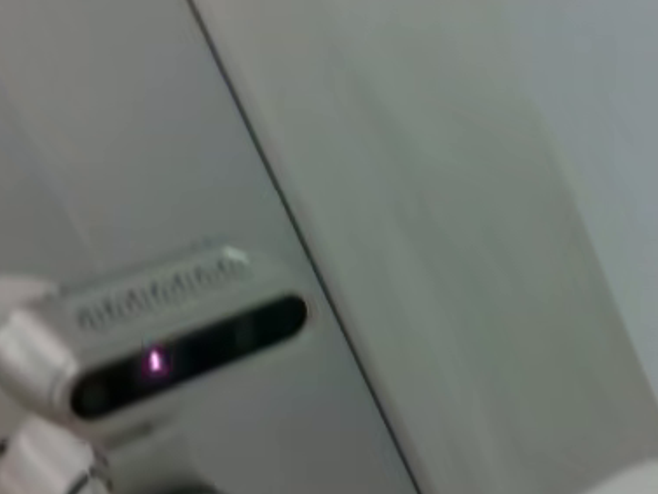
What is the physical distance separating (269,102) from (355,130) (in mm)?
246

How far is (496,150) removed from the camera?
1.073 meters

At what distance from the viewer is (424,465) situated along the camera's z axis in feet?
5.576

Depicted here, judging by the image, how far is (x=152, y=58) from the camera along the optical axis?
162.4 cm

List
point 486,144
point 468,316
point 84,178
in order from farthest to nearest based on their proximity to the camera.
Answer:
point 84,178, point 468,316, point 486,144

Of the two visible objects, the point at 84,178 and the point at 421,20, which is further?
the point at 84,178

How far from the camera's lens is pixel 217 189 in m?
1.659

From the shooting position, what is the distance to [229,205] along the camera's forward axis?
1.664m

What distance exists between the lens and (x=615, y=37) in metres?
0.654

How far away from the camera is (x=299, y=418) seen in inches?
67.63

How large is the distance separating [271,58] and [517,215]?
0.526m

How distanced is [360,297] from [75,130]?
0.487 meters

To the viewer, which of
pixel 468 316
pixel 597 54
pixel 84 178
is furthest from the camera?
pixel 84 178

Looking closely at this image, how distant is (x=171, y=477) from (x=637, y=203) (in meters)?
0.483

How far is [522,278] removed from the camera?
3.736ft

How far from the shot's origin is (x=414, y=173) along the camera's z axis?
1.258m

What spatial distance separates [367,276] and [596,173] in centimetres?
81.0

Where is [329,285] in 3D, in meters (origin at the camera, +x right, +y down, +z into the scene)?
(0.000, 0.062, 1.712)

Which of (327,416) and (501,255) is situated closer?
(501,255)

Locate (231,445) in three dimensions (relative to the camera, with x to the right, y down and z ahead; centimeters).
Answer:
(-15.5, 31.9, 170.9)

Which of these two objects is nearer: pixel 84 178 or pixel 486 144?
pixel 486 144

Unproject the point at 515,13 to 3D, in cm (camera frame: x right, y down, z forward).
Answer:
(13.3, -16.7, 75.1)

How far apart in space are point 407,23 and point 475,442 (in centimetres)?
62.3
